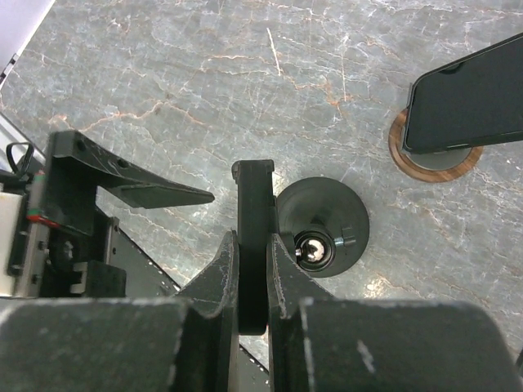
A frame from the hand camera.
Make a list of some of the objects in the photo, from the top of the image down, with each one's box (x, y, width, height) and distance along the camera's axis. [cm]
1. black smartphone: [403, 33, 120, 121], 23.7 cm
2. round wooden phone stand: [388, 109, 95, 74], 33.2 cm
3. black round stand: [277, 177, 92, 101], 35.1 cm

